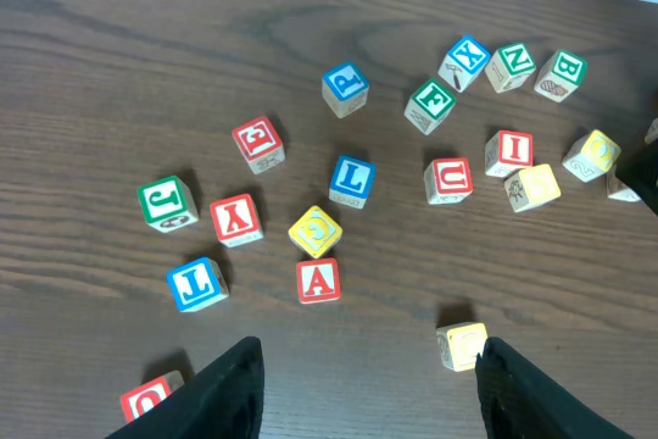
Relative to where the gripper currently aims, the blue-lettered wooden cube @ (345, 83) lies 19 mm left and 29 mm up.
